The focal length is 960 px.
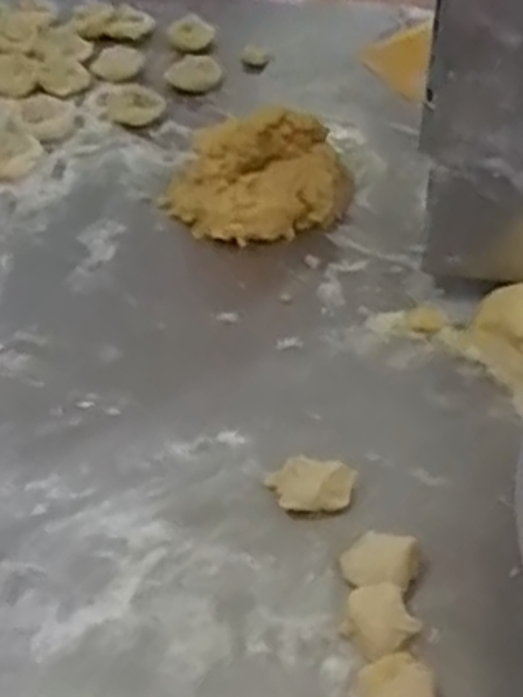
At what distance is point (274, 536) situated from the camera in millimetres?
631

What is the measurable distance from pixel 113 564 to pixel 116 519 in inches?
1.48

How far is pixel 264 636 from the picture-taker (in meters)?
0.58

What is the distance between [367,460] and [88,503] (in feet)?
0.64

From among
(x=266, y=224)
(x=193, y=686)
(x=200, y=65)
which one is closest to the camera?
(x=193, y=686)

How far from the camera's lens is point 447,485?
654 millimetres

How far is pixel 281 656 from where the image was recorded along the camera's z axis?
568mm

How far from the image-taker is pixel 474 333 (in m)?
0.73

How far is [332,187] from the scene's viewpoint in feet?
2.79

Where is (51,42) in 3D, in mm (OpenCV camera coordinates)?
(-222, -326, 1114)

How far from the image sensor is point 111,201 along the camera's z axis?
92.4 cm

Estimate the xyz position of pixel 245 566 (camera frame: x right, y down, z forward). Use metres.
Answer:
(-0.011, 0.140, 0.613)

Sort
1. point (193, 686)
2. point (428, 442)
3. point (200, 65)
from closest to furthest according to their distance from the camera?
point (193, 686) → point (428, 442) → point (200, 65)

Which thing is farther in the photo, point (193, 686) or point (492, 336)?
point (492, 336)

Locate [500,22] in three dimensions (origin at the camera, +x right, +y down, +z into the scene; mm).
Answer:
(155, -208, 637)

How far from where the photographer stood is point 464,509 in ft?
2.11

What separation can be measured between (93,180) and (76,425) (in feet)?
1.06

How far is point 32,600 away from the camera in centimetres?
61.1

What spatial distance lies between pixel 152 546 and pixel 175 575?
1.15 inches

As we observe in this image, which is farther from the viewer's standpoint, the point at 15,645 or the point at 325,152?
the point at 325,152

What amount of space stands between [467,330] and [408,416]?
0.09 meters

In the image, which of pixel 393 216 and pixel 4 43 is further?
pixel 4 43

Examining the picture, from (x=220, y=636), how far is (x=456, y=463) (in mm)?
208
